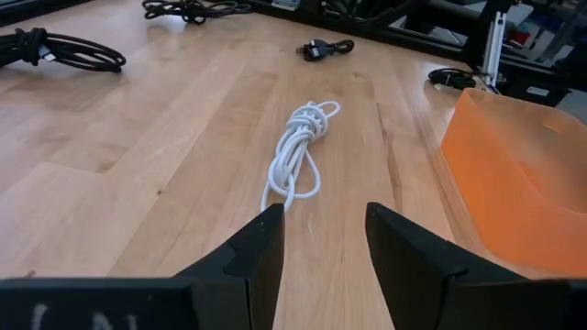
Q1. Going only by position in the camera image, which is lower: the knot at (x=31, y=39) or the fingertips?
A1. the fingertips

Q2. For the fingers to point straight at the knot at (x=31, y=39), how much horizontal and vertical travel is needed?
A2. left by 268 mm, up by 75 mm

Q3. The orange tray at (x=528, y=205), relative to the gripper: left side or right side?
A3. right

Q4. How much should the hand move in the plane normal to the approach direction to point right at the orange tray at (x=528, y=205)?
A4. right by 152 mm, down by 39 mm

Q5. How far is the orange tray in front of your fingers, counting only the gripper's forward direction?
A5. 88 mm

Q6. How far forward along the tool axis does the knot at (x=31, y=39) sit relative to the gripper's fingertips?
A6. 214 mm

